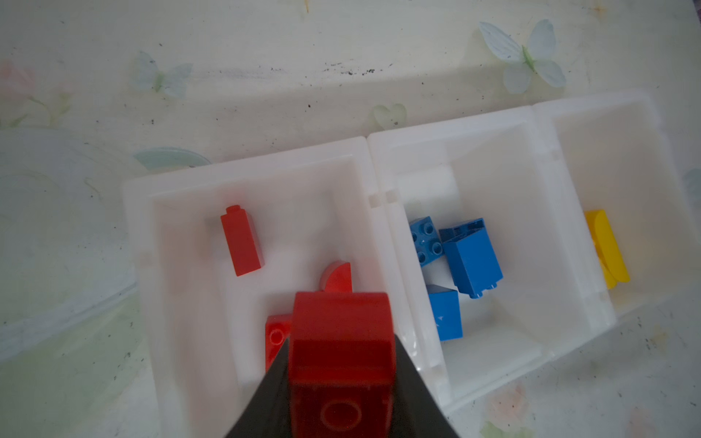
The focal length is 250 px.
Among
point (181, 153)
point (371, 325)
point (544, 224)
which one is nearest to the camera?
point (371, 325)

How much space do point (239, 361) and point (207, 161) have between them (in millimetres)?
141

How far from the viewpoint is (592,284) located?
153 mm

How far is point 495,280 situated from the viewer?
7.21 inches

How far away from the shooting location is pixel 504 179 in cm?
17.9

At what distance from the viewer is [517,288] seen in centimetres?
18.7

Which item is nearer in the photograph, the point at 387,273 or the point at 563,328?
the point at 387,273

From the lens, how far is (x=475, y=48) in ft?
0.859

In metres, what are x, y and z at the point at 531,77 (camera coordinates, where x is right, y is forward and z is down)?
(0.209, 0.272, -0.140)

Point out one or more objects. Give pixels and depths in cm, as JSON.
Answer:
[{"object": "red lego", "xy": [341, 322], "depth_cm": 7.4}]

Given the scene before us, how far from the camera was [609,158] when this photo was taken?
0.724 ft

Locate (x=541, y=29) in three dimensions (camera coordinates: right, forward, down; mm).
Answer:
(233, 286, -200)

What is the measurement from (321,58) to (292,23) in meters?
0.040

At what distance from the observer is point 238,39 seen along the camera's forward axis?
21.1cm

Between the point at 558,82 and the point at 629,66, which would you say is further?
the point at 629,66

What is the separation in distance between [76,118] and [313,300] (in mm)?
228

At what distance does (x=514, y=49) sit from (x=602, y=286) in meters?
0.246

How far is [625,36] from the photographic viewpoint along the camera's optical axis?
0.313 metres
